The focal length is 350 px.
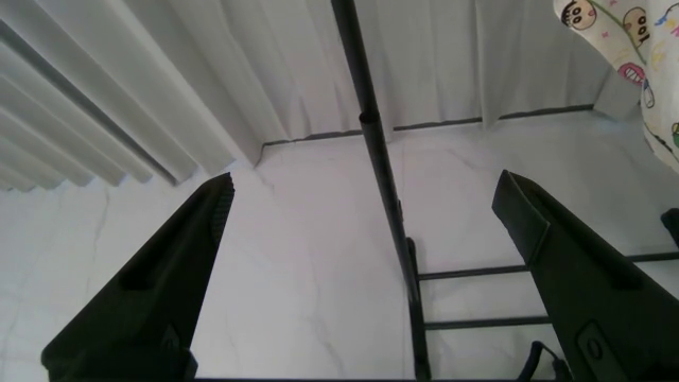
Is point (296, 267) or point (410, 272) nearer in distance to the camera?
point (410, 272)

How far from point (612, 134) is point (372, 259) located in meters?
0.91

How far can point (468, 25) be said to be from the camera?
1.02 m

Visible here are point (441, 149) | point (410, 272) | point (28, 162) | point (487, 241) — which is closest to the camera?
point (410, 272)

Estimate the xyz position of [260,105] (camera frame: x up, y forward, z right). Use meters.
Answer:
(0.340, 1.331, -0.295)

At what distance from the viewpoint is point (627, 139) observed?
3.674ft

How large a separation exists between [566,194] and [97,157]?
1.81 meters

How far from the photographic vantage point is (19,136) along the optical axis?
4.563 ft

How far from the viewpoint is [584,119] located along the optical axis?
3.934 ft

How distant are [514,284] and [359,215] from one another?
52.3 cm

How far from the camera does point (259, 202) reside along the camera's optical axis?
4.445ft

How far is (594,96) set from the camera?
1.17 metres

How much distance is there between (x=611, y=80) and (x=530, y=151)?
1.054 ft

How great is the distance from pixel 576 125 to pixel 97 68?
161.6 centimetres

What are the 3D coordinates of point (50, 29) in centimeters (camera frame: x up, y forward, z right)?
(47.0, 97.1, -81.8)

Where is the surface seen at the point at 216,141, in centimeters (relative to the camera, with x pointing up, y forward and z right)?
(20.9, 139.5, -48.6)

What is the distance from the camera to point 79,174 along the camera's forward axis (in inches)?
62.85

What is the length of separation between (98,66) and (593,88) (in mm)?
1631

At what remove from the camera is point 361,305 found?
3.442ft

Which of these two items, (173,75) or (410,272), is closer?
(410,272)

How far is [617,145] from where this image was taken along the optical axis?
111.7 cm

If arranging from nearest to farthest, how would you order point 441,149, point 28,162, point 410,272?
point 410,272, point 441,149, point 28,162
